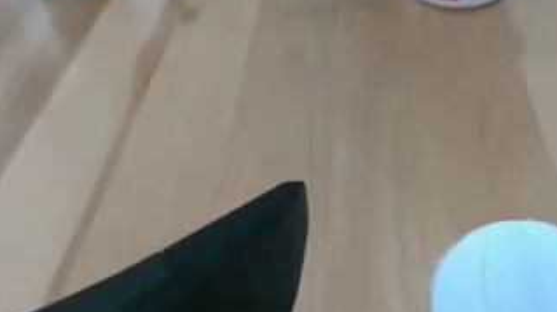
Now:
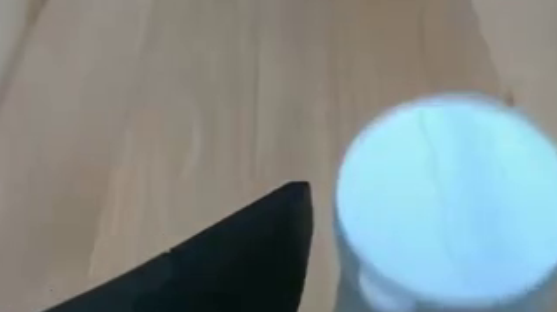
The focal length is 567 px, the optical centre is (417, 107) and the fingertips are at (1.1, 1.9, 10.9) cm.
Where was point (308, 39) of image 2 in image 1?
[377, 127]
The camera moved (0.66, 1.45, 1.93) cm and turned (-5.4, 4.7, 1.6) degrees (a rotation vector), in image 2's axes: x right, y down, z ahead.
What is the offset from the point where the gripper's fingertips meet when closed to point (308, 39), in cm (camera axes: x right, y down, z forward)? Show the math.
Match in image 1: (377, 127)
Lens distortion: small
Without the rotation = (377, 127) rotated by (5.4, -4.7, -1.6) degrees = (330, 75)
Shift in y = 75 - 39 = 36 px
Pixels from centre = 75 - 107 = -32 px
Depth = (focal length * move down - pixels from centre * move ahead) / shift = (567 * 1.45 - (-32) * 1.93) / 36 = (822.15 - (-61.76)) / 36 = 883.91 / 36 = 24.6 cm
Right of the camera = (x - centre x) * depth / focal length = (308 - 417) * 24.6 / 567 = -4.7 cm
Down from the camera = (y - centre y) * depth / focal length = (39 - 107) * 24.6 / 567 = -3.0 cm
Offset = (right, down, depth) - fingertips = (-4.7, -3.0, 24.6) - (1.1, 1.9, 10.9) = (-5.8, -4.9, 13.7) cm
If I closed now, would that point be between the fingertips? no
